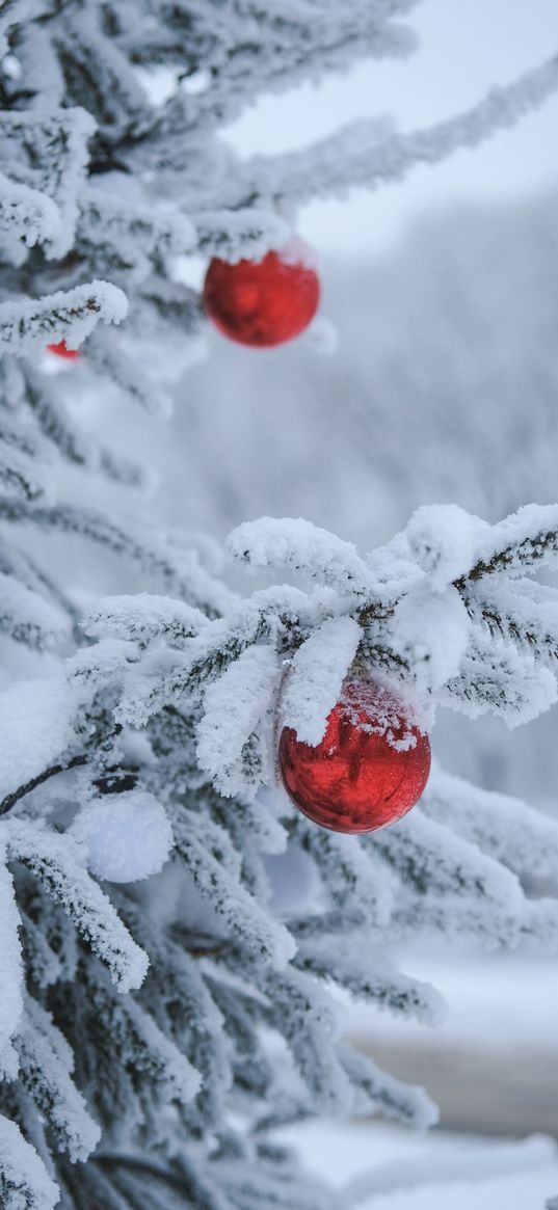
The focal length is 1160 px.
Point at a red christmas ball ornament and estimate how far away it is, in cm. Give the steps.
Pixel: (359, 762)
Edge pixels: (306, 814), (406, 713)
Size in pixels = √((406 - 306)² + (814 - 713)²) = 142 px
Physical size ≈ 7.2 cm
Depth = focal length × physical size / size in pixels = 1160 × 7.2 / 142 = 58.8 cm
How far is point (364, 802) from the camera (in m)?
0.585
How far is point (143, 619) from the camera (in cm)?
59.9
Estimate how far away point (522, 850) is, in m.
0.833
